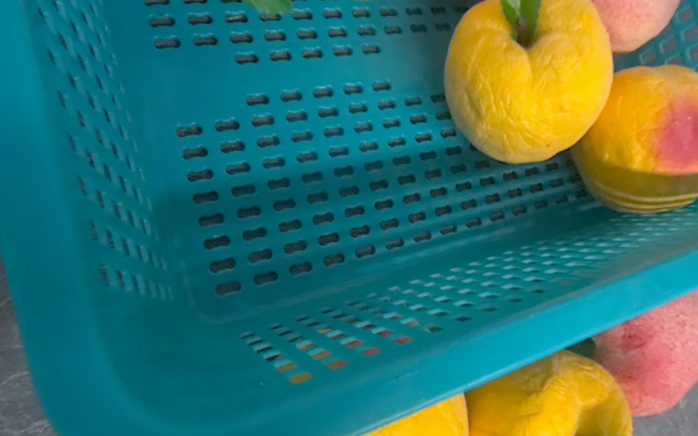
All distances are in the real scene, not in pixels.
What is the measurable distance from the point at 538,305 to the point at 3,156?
138 millimetres

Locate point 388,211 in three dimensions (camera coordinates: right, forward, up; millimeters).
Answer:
(21, 266, 2)

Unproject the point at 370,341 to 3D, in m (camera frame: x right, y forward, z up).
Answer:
(0.008, 0.172, -0.035)

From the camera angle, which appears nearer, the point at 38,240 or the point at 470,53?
the point at 38,240

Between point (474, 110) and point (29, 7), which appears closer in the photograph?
point (29, 7)

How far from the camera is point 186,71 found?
25.2 centimetres

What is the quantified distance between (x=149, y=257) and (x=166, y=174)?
5.1cm

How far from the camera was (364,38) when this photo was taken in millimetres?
282

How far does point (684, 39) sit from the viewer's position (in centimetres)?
30.1

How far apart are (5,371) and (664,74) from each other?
29.5 centimetres

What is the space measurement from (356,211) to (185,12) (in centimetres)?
10.7

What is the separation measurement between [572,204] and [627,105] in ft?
0.211

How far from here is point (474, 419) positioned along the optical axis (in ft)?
0.689

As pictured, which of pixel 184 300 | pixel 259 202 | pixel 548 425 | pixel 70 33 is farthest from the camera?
pixel 259 202

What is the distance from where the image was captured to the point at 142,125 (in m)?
0.239

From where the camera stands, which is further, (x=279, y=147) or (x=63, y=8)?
(x=279, y=147)

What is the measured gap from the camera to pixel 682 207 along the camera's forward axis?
266 mm

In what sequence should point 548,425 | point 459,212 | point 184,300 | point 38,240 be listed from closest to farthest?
1. point 38,240
2. point 548,425
3. point 184,300
4. point 459,212

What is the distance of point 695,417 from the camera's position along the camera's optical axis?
301mm

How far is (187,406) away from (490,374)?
7.7 cm

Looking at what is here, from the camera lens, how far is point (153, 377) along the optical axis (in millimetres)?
137

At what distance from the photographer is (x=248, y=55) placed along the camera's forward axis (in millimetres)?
263

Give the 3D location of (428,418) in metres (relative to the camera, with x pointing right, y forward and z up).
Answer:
(0.027, 0.179, -0.061)
